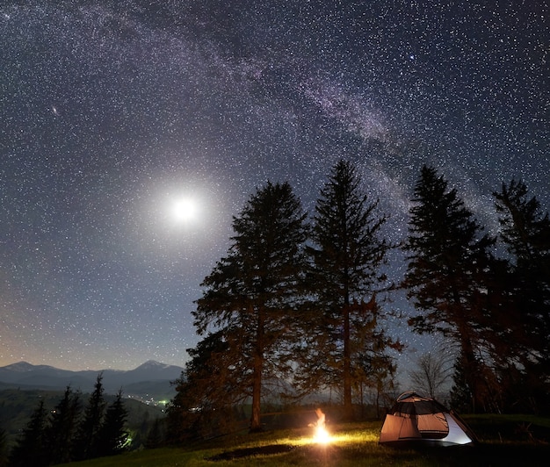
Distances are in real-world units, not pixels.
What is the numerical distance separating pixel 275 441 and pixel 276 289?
7308 mm

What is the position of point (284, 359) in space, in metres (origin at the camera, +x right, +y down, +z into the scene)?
(0.50, 6.81, 16.72)

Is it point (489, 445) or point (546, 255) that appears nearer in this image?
point (489, 445)

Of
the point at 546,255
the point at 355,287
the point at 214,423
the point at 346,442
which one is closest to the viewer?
the point at 346,442

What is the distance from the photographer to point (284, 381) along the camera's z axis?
16.8m

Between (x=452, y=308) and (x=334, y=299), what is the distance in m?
7.21

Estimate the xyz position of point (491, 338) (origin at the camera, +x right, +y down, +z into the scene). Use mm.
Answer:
(12176, 5903, 17391)

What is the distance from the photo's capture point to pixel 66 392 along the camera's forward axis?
147ft

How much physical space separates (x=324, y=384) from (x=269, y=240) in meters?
8.66

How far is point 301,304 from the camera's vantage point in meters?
17.8

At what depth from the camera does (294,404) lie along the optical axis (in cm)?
1658

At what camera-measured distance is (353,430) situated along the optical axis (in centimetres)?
1414

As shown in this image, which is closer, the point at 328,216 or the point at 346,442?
the point at 346,442

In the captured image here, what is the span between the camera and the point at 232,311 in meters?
17.2

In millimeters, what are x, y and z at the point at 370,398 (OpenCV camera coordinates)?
(5480, 9469, 17781)

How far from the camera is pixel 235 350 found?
16.1 meters

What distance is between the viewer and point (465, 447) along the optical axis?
382 inches

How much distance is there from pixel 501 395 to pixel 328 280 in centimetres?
1229

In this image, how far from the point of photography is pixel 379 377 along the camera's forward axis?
16.5 m

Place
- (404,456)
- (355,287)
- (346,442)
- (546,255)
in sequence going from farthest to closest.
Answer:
(546,255), (355,287), (346,442), (404,456)

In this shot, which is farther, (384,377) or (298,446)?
(384,377)

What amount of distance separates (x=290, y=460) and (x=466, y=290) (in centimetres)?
1515

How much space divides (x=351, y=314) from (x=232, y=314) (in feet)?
22.5
